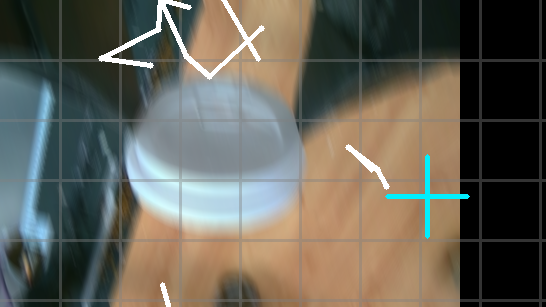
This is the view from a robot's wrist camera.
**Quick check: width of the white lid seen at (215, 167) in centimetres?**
My estimate is 7.8 centimetres.

